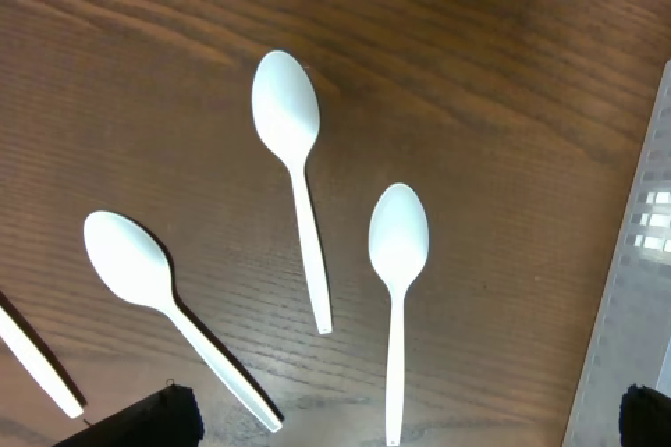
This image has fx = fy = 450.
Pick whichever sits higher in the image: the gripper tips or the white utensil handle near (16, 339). the white utensil handle near (16, 339)
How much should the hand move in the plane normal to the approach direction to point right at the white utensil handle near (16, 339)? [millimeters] 225 mm left / 88 mm down
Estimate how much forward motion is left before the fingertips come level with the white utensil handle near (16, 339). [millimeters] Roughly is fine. 140 mm
